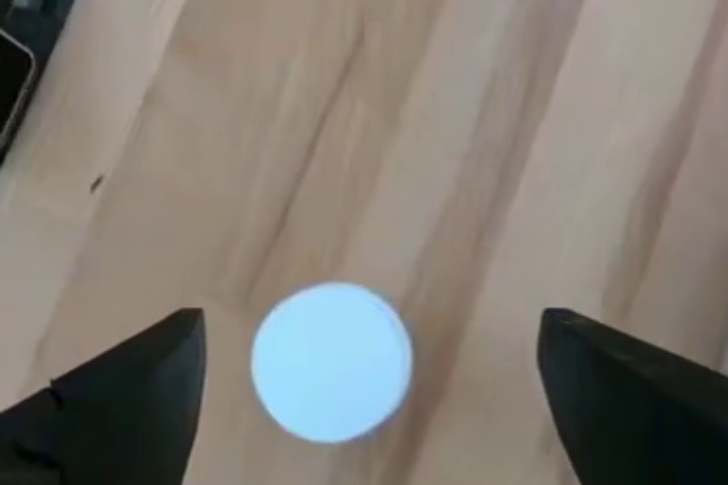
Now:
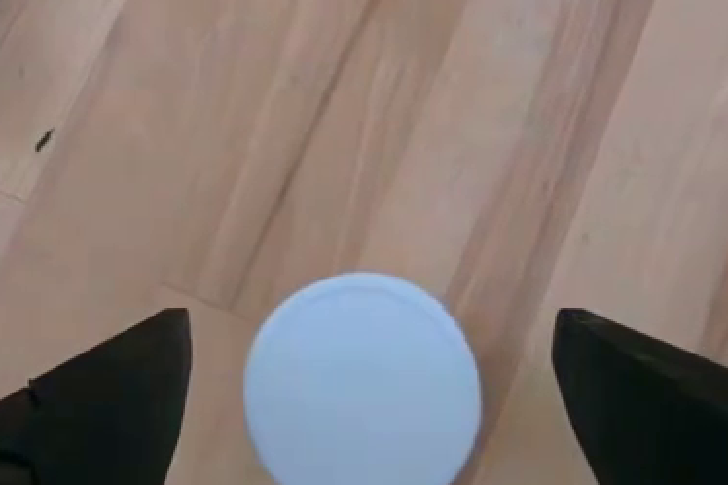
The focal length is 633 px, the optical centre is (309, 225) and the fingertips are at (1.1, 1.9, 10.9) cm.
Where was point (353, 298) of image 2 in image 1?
[324, 305]
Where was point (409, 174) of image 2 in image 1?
[377, 202]
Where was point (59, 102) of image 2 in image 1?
[106, 153]
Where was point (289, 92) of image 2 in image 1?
[284, 141]
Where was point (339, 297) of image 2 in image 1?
[315, 303]
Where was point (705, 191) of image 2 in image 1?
[600, 211]
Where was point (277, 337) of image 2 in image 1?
[273, 332]
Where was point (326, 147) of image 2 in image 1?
[314, 182]
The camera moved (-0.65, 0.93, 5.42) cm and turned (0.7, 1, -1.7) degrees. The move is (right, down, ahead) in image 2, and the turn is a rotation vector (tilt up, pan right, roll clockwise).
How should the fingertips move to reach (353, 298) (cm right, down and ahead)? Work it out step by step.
Match in image 1: (324, 305)
Lens distortion: small
Without the rotation = (324, 305) rotated by (-0.7, -1, 1.7) degrees = (310, 313)
Shift in x = 310 - 353 = -43 px
Pixels from centre = 310 - 309 = 1 px
Depth = (focal length · move right - pixels from centre · move ahead) / shift = (633 · (-0.65) - 1 · 5.42) / (-43) = (-411.45 - 5.42) / (-43) = -416.87 / (-43) = 9.7 cm
Right of the camera = (x - centre x) · depth / focal length = (353 - 309) · 9.7 / 633 = 0.7 cm
Down from the camera = (y - centre y) · depth / focal length = (298 - 225) · 9.7 / 633 = 1.1 cm
Offset = (right, down, depth) - fingertips = (0.7, 1.1, 9.7) - (1.1, 1.9, 10.9) = (-0.4, -0.8, -1.2) cm
Would closing now pinch that exact spot? maybe
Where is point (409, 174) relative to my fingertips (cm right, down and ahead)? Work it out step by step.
Match in image 1: (377, 202)
Lens distortion: small
Without the rotation = (377, 202) rotated by (-0.7, -1, 1.7) degrees = (366, 212)
Shift in x = 366 - 409 = -43 px
Pixels from centre = 366 - 309 = 57 px
Depth = (focal length · move right - pixels from centre · move ahead) / shift = (633 · (-0.65) - 57 · 5.42) / (-43) = (-411.45 - 308.94) / (-43) = -720.39 / (-43) = 16.8 cm
Right of the camera = (x - centre x) · depth / focal length = (409 - 309) · 16.8 / 633 = 2.7 cm
Down from the camera = (y - centre y) · depth / focal length = (174 - 225) · 16.8 / 633 = -1.4 cm
Offset = (right, down, depth) - fingertips = (2.7, -1.4, 16.8) - (1.1, 1.9, 10.9) = (1.6, -3.3, 5.9) cm
Would closing now pinch that exact spot? no
